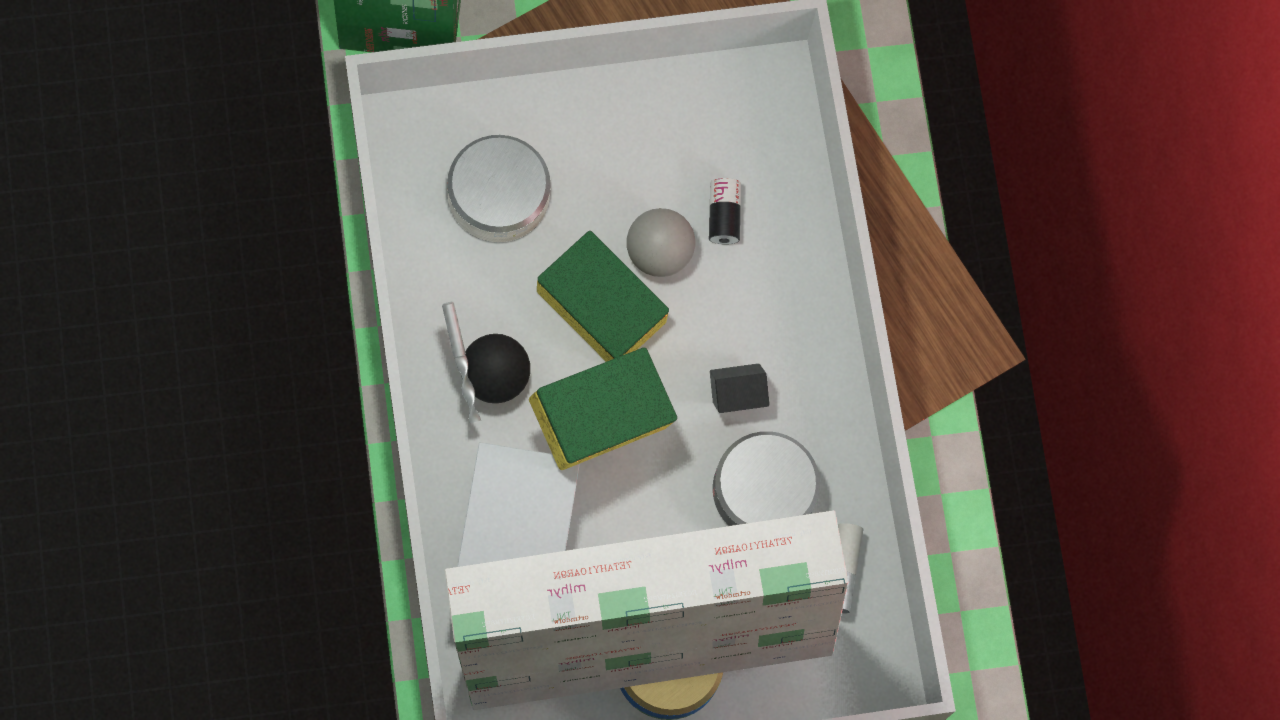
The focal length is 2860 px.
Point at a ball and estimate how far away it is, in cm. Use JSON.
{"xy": [497, 368], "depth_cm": 229.0}
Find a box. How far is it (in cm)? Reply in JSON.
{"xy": [648, 610], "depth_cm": 205.1}
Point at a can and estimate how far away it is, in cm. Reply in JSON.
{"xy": [765, 479], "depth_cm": 230.0}
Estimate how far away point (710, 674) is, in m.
2.252
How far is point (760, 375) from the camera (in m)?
2.317
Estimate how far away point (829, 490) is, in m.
2.336
